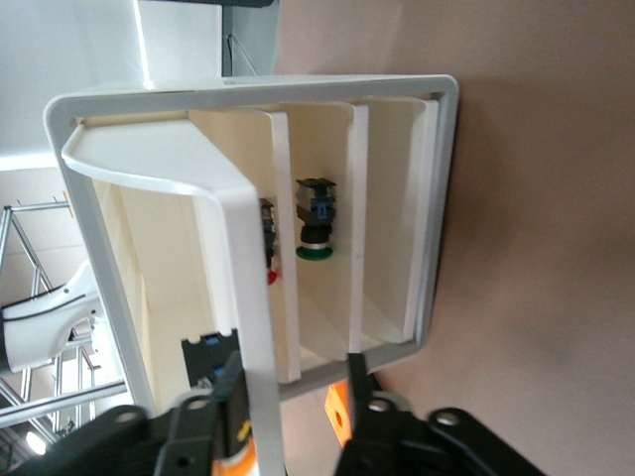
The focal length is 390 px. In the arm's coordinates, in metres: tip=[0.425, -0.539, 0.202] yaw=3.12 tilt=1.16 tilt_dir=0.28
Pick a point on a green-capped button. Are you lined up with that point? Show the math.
Green-capped button: at (315, 212)
Where the gripper would land, going straight down: (595, 286)
Offset right in the image ≈ -0.200 m
Offset up in the image ≈ 0.012 m
Image right, in the arm's axes = (cos(yaw), sin(yaw)) = (cos(3.12), sin(3.12)) = (-1.000, 0.022)
Image up, in the arm's axes = (-sin(yaw), cos(yaw)) = (-0.022, -1.000)
Move = offset right · image right + offset up · image up = -0.200 · (-1.000, 0.022) + 0.012 · (-0.022, -1.000) = (0.200, -0.016) m
New position = tip + move = (0.425, -0.539) + (0.200, -0.016) = (0.625, -0.555) m
Length of the move = √(0.200² + (-0.016)²) = 0.201 m
Lined up (within 0.02 m)? 0.201 ≥ 0.02, so no
